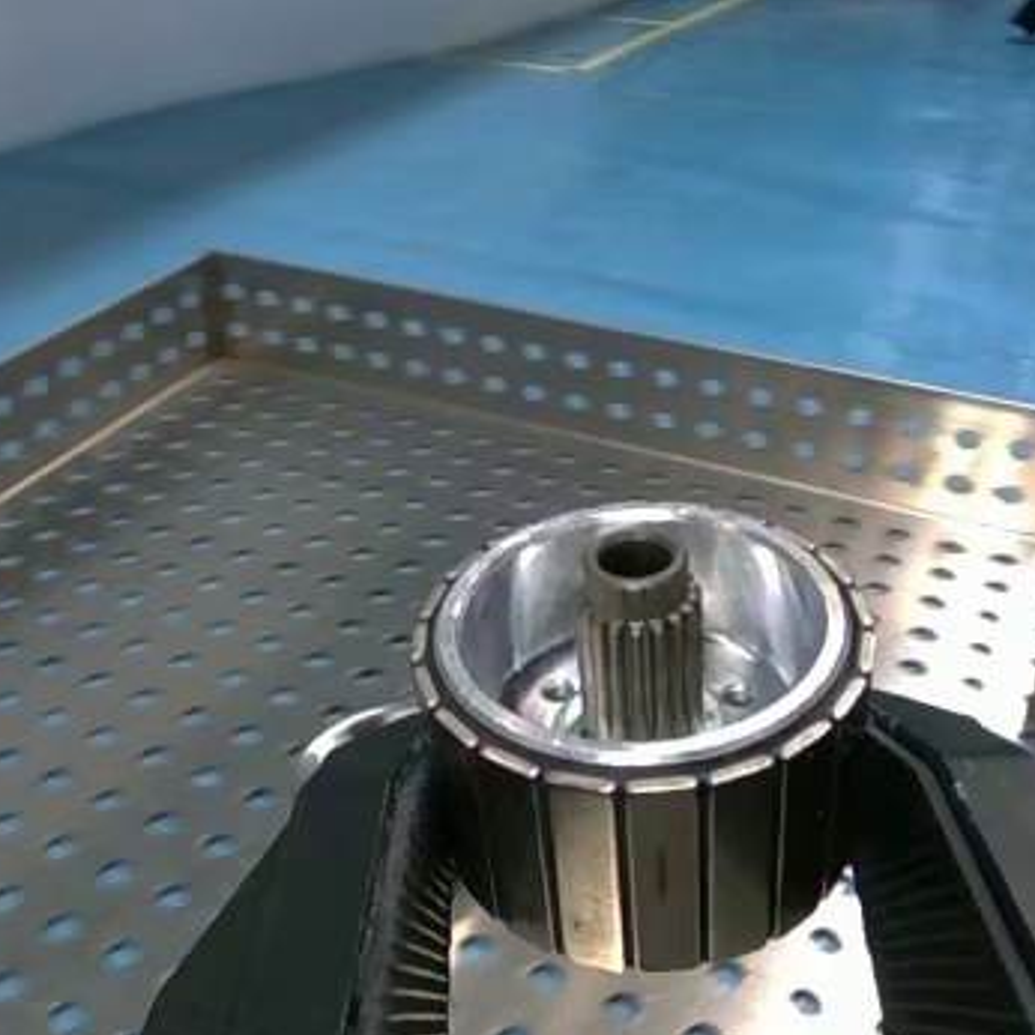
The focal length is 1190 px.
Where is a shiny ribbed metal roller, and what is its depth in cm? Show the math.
Position in the image: (641, 674)
Edge pixels: (643, 504), (643, 967)
Span in the image = 967 − 504 = 463 px
Physical span ≈ 3.8 cm
Depth = focal length × physical span ÷ span in the image = 1190 × 3.8 ÷ 463 = 9.8 cm
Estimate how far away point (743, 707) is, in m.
0.10
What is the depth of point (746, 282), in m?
0.49
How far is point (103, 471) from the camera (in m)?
0.37
